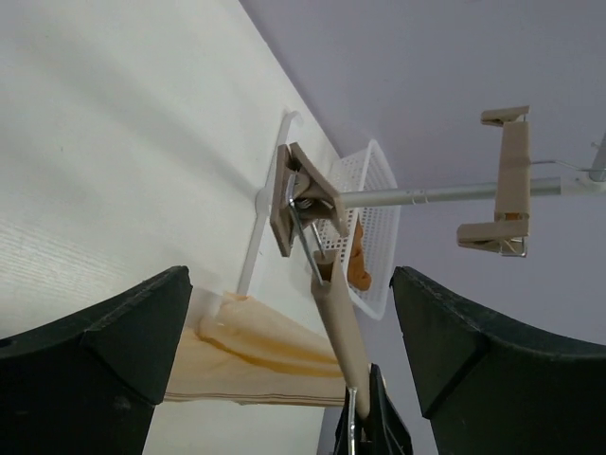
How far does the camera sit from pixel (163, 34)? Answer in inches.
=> It's about 17.1 in away.
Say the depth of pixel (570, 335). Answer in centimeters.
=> Roughly 72.3 cm from the viewpoint.
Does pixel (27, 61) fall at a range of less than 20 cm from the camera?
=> No.
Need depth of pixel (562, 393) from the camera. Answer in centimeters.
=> Around 5.4 cm.
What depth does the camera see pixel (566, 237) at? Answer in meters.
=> 0.796 m, roughly.
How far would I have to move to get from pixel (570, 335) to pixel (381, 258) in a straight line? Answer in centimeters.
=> They're about 40.8 cm apart.
